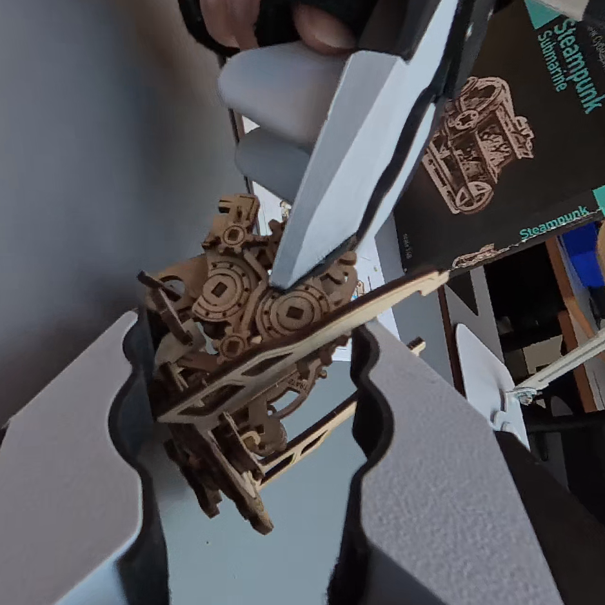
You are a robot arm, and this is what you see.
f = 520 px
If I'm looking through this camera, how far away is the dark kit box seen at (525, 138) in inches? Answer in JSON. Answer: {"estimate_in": 15.5}
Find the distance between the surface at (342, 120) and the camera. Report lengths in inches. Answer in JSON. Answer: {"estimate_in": 5.6}
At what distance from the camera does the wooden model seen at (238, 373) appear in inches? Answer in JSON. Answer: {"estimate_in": 4.8}
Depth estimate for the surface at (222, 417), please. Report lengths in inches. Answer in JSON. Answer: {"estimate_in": 5.0}
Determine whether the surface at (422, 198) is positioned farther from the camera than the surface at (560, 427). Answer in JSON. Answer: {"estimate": false}
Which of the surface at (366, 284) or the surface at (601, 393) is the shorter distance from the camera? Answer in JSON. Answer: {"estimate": "surface at (366, 284)"}
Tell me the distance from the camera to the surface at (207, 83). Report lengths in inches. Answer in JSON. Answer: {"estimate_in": 10.6}
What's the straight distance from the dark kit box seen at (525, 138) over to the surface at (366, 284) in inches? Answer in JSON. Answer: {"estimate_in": 6.3}
